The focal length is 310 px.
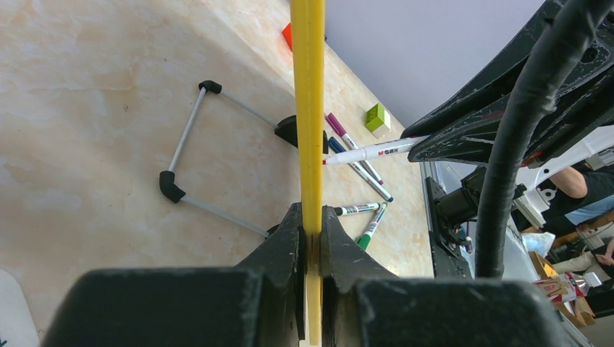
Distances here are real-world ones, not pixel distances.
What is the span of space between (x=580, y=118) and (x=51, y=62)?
364mm

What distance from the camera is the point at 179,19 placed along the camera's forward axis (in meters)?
0.367

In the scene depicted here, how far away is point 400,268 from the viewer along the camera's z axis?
420mm

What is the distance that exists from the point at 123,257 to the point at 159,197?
51mm

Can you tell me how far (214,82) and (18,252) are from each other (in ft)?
0.762

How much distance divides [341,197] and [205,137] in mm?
192

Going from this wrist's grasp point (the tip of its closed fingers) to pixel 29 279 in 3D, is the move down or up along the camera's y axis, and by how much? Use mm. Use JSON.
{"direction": "down", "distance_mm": 35}

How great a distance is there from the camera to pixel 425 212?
592 mm

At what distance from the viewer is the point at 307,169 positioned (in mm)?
92

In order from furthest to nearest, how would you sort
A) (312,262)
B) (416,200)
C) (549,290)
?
(549,290) > (416,200) > (312,262)

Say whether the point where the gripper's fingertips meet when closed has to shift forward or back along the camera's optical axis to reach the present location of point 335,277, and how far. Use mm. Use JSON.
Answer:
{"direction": "back", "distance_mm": 75}

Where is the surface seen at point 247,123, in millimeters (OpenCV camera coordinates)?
(-72, -57, 352)

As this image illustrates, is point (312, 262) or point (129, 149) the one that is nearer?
point (312, 262)

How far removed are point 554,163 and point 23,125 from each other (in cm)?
62.1

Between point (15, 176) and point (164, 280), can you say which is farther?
point (15, 176)

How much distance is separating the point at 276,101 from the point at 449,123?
25.5cm

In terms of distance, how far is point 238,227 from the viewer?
0.877 feet

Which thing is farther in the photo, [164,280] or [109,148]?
[109,148]

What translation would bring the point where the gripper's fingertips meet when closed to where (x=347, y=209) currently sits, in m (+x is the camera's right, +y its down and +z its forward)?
(0.044, 0.025, 0.239)

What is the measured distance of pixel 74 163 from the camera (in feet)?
0.659

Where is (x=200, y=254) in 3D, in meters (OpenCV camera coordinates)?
(-0.083, 0.060, 0.230)

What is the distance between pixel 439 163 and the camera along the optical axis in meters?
0.827

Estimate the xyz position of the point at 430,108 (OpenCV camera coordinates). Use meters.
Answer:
(0.312, -0.173, 0.825)

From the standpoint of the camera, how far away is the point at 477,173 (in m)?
0.558

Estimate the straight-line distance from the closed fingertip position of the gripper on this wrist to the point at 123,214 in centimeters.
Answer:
13.8

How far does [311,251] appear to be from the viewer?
11.3cm

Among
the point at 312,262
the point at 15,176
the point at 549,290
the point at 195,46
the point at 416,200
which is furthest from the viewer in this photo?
the point at 549,290
